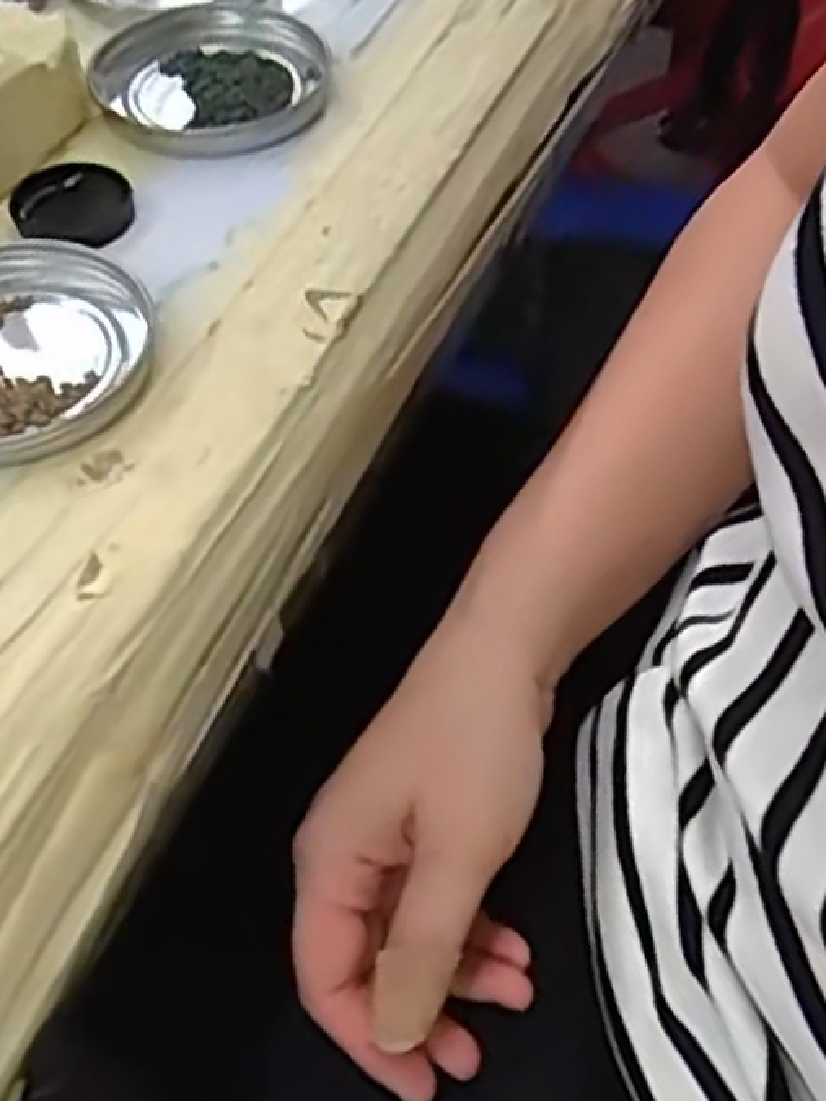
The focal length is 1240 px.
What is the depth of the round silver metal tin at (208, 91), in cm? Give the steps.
Edges: (87, 81), (331, 81)
Physical size ≈ 8.2 cm
Size in the image = 331 - 87 = 244 px
Distance from the camera = focal length * physical size / size in the image = 1240 * 8.2 / 244 = 41.7 cm
